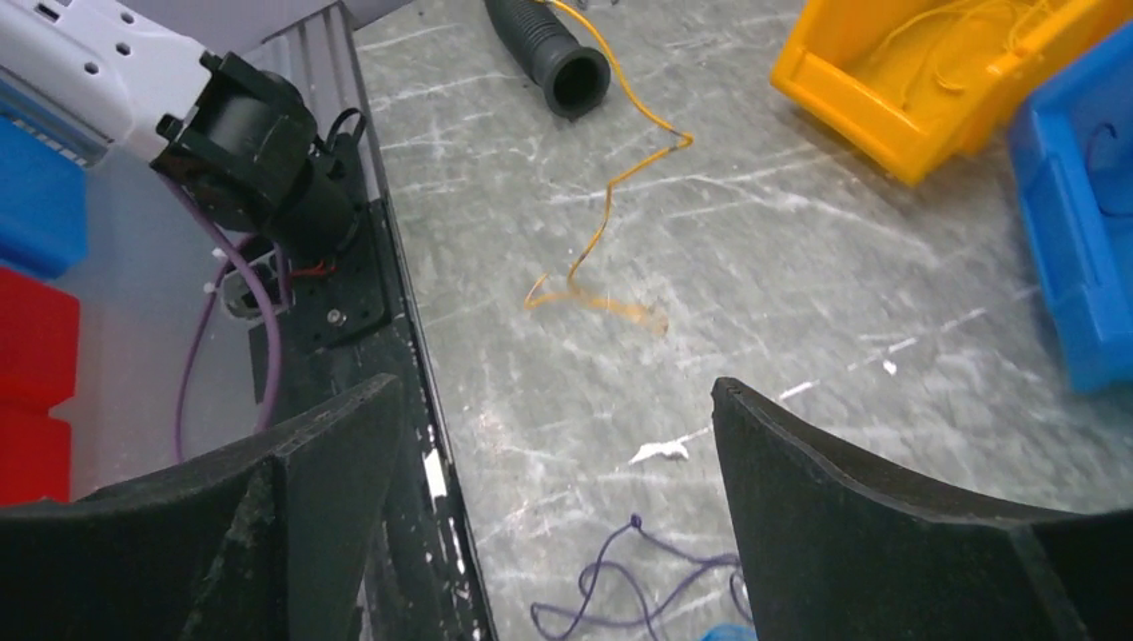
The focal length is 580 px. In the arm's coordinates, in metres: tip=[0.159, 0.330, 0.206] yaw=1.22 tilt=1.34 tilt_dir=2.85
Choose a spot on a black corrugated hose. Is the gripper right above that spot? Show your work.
Black corrugated hose: pixel (564, 66)
Going straight down, the gripper lands at: (662, 505)
Offset right in the picture ≈ -0.043 m
Offset up in the picture ≈ 0.292 m
Picture right, in the arm's axes = (cos(yaw), sin(yaw)) = (cos(1.22), sin(1.22)) = (0.344, 0.939)
Picture up, in the arm's axes = (-sin(yaw), cos(yaw)) = (-0.939, 0.344)
Move = offset right × picture right + offset up × picture up = -0.043 × (0.344, 0.939) + 0.292 × (-0.939, 0.344) = (-0.289, 0.060) m
New position = tip + move = (0.159, 0.330) + (-0.289, 0.060) = (-0.130, 0.390) m
Length of the move = √((-0.289)² + 0.060²) = 0.295 m
Lined up (within 0.02 m)? 0.295 ≥ 0.02, so no
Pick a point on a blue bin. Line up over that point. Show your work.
Blue bin: pixel (1072, 127)
Going straight down, the gripper lands at: (662, 505)
Offset right in the picture ≈ 0.232 m
Offset up in the picture ≈ 0.173 m
Picture right, in the arm's axes = (cos(yaw), sin(yaw)) = (cos(1.22), sin(1.22)) = (0.344, 0.939)
Picture up, in the arm's axes = (-sin(yaw), cos(yaw)) = (-0.939, 0.344)
Move = offset right × picture right + offset up × picture up = 0.232 × (0.344, 0.939) + 0.173 × (-0.939, 0.344) = (-0.083, 0.277) m
New position = tip + move = (0.159, 0.330) + (-0.083, 0.277) = (0.076, 0.607) m
Length of the move = √((-0.083)² + 0.277²) = 0.289 m
Lined up already (within 0.02 m)? 0.289 ≥ 0.02, so no
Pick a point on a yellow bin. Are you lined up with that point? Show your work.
Yellow bin: pixel (914, 72)
Going straight down, the gripper lands at: (662, 505)
Offset right in the picture ≈ 0.189 m
Offset up in the picture ≈ 0.270 m
Picture right, in the arm's axes = (cos(yaw), sin(yaw)) = (cos(1.22), sin(1.22)) = (0.344, 0.939)
Picture up, in the arm's axes = (-sin(yaw), cos(yaw)) = (-0.939, 0.344)
Move = offset right × picture right + offset up × picture up = 0.189 × (0.344, 0.939) + 0.270 × (-0.939, 0.344) = (-0.189, 0.270) m
New position = tip + move = (0.159, 0.330) + (-0.189, 0.270) = (-0.030, 0.600) m
Length of the move = √((-0.189)² + 0.270²) = 0.330 m
Lined up (within 0.02 m)? 0.330 ≥ 0.02, so no
